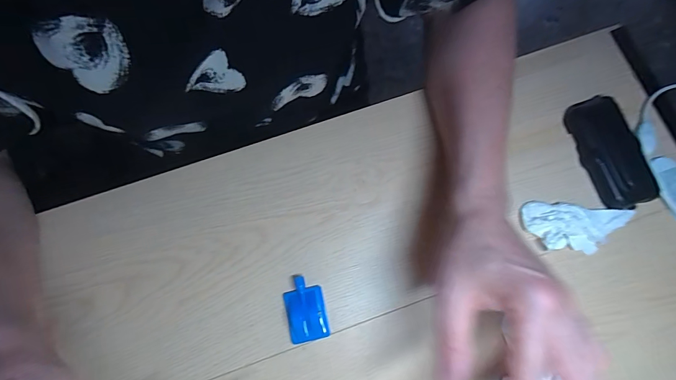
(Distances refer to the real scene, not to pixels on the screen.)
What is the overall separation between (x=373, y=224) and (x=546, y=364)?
0.577 ft

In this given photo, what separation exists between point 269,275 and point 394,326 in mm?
122

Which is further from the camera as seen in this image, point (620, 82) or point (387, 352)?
point (620, 82)

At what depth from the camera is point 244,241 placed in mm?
351

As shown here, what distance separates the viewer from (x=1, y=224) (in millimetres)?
284

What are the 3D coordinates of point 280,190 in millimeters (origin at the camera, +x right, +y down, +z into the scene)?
(-55, 1, 360)

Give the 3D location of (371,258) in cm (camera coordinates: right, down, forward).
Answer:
(3.2, 6.4, 34.0)

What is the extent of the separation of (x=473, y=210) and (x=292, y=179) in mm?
178

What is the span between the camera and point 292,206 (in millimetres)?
356

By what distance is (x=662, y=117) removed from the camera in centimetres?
35.5

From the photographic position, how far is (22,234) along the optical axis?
29.4 centimetres

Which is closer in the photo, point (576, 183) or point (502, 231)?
point (502, 231)

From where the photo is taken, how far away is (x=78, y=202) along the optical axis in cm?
35.8

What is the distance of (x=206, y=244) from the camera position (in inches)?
13.91

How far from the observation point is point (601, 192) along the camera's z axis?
0.337 metres

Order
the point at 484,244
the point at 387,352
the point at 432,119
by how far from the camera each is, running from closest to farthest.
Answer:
the point at 484,244 → the point at 387,352 → the point at 432,119

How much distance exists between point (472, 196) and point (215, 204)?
23.8cm

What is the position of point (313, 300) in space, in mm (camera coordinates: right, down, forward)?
(-21, 98, 325)

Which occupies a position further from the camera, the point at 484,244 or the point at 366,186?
the point at 366,186

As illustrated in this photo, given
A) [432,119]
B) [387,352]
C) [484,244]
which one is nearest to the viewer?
[484,244]

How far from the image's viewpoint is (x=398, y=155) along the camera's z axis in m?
0.356

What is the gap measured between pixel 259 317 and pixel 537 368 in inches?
8.89

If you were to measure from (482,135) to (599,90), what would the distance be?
0.598 ft
